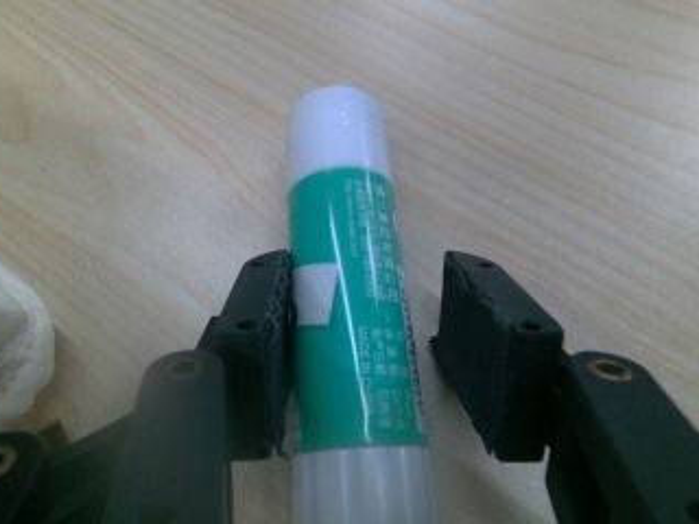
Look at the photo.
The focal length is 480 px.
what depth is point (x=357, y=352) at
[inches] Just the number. 3.2
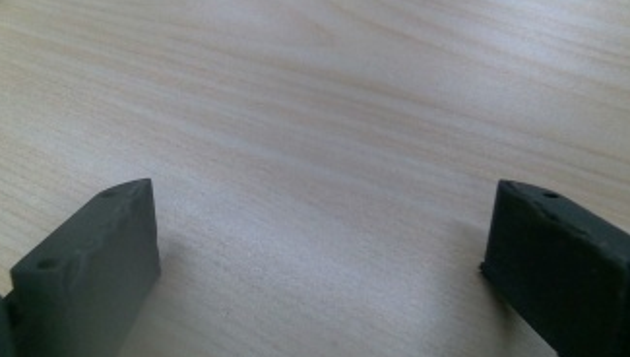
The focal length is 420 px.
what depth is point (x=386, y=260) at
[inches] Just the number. 4.3
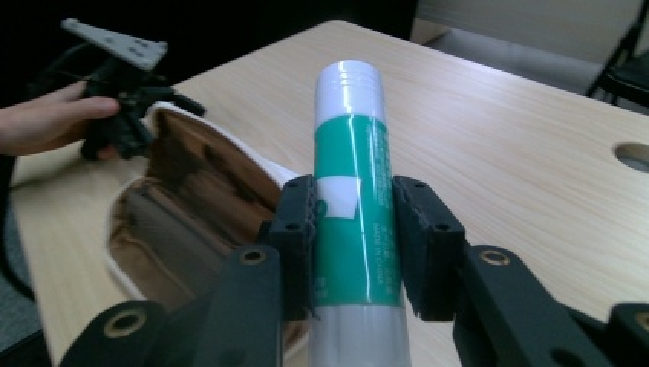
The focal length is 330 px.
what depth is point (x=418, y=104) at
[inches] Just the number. 17.5
